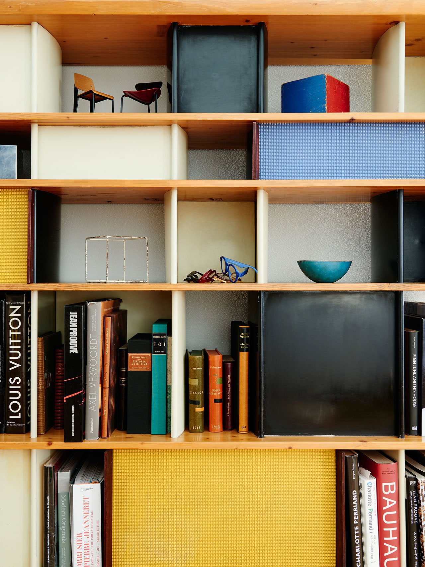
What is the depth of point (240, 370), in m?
1.33
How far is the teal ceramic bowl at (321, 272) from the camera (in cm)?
131.0
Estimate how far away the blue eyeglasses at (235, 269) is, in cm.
139.0
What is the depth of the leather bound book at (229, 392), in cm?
135.7
